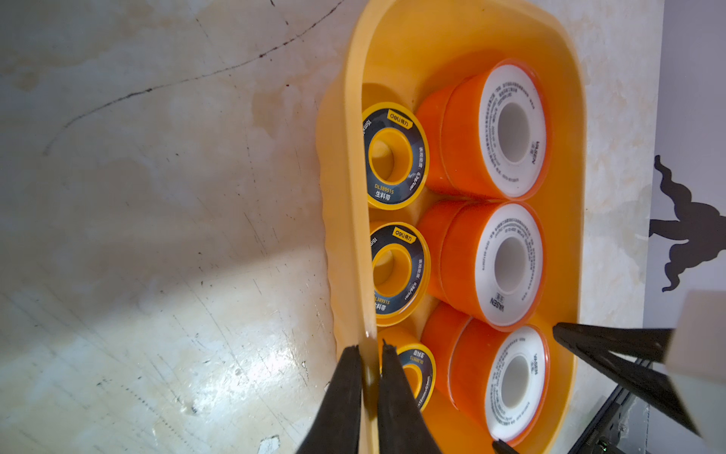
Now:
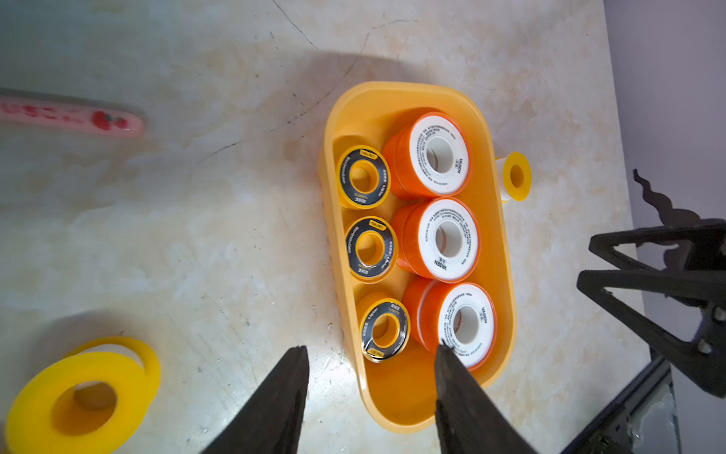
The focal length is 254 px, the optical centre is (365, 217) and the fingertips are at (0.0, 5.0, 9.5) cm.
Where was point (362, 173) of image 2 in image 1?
[383, 151]
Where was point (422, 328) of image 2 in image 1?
[456, 386]
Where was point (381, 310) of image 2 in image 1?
[401, 361]
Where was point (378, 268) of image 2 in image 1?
[400, 300]
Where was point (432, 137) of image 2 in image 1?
[506, 102]
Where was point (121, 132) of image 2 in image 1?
out of view
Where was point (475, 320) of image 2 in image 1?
[525, 372]
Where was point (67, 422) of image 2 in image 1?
out of view
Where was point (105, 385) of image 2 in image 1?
out of view
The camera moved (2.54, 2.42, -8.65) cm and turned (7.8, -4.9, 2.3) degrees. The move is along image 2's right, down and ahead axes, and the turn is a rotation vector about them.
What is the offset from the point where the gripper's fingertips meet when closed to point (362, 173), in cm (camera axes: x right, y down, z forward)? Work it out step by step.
Same point in image 1: (383, 151)
Lens distortion: small
With the camera's turn undone = (383, 151) rotated by (-7.8, 4.9, -2.3) degrees = (402, 185)
Disparity in x = 402 - 362 = 40 px
Pixels from centre = 402 - 365 = 37 px
Depth = (focal length × move right - pixels from centre × move ahead) / disparity = (254 × 2.54 - 37 × (-8.65)) / 40 = (645.16 - (-320.05)) / 40 = 965.21 / 40 = 24.1 cm
Right of the camera ≈ -0.3 cm
Down from the camera ≈ -3.9 cm
Offset = (right, down, depth) - fingertips = (-0.3, -3.9, 24.1) - (0.0, 5.0, 9.5) = (-0.3, -8.9, 14.6) cm
Between the fingers? no
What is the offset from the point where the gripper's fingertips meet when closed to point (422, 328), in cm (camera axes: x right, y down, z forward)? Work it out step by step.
Same point in image 1: (456, 386)
Lens distortion: small
With the camera's turn undone = (456, 386) rotated by (-7.8, 4.9, -2.3) degrees = (502, 445)
Disparity in y = 445 - 328 = 117 px
Pixels from centre = 445 - 217 = 228 px
Depth = (focal length × move down - pixels from centre × move ahead) / disparity = (254 × 2.42 - 228 × (-8.65)) / 117 = (614.68 - (-1972.2)) / 117 = 2586.88 / 117 = 22.1 cm
Right of the camera ≈ 5.0 cm
Down from the camera ≈ 9.0 cm
Offset = (right, down, depth) - fingertips = (5.0, 9.0, 22.1) - (0.0, 5.0, 9.5) = (5.0, 4.0, 12.6) cm
Between the fingers? no
